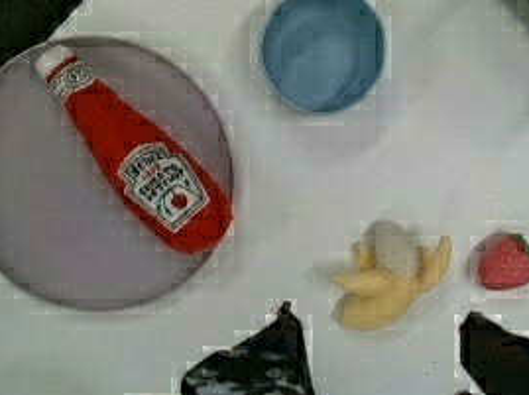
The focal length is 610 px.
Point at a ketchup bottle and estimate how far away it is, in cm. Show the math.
Location: (166, 187)
Edges: (104, 172), (156, 124)
Span in pixels = √((156 - 104)² + (172 - 124)²) = 71 px
Actual span ≈ 6.2 cm
Distance = focal length · actual span / span in pixels = 610 · 6.2 / 71 = 53.3 cm
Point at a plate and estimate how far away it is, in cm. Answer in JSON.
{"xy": [59, 234], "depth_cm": 57.1}
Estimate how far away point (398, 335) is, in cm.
59.1
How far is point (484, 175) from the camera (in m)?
0.59
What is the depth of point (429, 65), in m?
0.58
